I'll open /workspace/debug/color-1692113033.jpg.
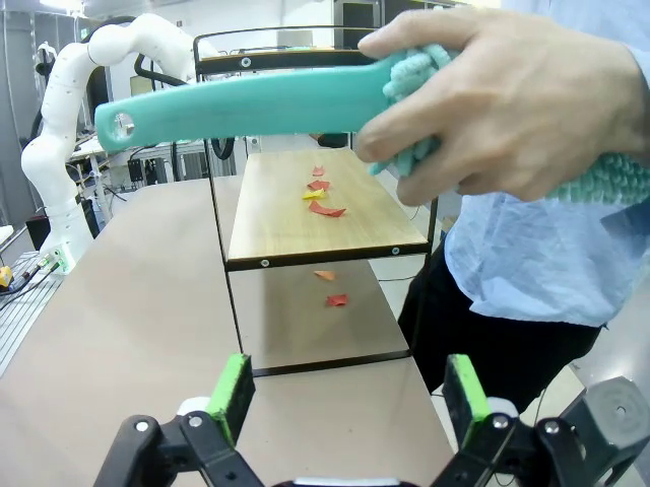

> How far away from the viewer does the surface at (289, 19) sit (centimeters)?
Roughly 339 cm.
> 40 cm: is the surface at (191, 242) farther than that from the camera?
Yes.
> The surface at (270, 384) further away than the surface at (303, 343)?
No.
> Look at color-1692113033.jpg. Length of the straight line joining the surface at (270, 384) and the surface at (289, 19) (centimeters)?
Roughly 402 cm.
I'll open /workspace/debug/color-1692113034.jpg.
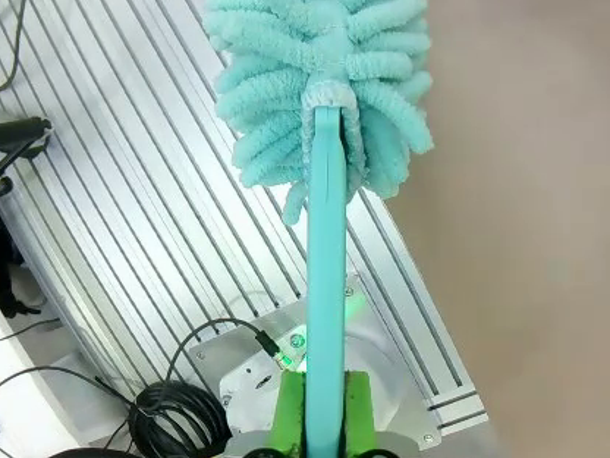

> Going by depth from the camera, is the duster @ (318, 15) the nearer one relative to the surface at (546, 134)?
Yes.
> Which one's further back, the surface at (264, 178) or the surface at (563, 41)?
The surface at (563, 41).
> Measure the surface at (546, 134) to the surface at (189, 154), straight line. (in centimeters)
Roughly 37 cm.
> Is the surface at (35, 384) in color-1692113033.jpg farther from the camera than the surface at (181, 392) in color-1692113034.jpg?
No.
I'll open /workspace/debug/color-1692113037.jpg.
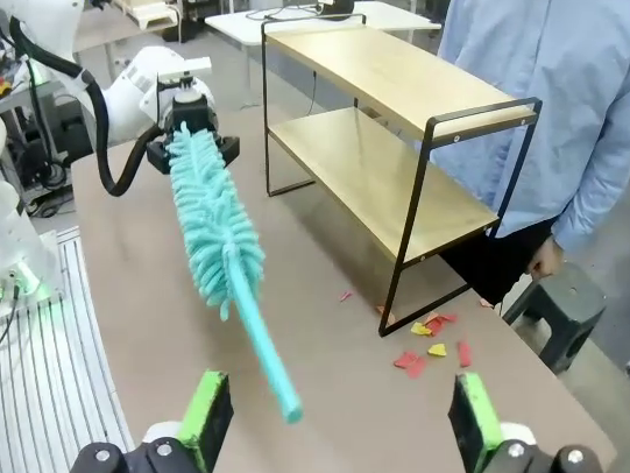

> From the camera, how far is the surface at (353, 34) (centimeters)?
Roughly 65 cm.
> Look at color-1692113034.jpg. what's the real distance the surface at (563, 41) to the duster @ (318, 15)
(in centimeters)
Roughly 28 cm.
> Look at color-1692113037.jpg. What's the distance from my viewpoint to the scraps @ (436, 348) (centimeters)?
Roughly 61 cm.
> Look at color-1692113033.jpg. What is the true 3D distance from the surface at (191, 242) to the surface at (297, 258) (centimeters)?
Roughly 45 cm.
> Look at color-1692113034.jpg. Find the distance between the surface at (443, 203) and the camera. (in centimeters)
Roughly 38 cm.
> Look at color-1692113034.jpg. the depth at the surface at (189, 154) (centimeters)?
Roughly 57 cm.
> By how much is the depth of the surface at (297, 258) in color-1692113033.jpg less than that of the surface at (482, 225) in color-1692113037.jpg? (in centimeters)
24 cm.
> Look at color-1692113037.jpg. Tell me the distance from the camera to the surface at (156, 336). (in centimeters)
Roughly 61 cm.
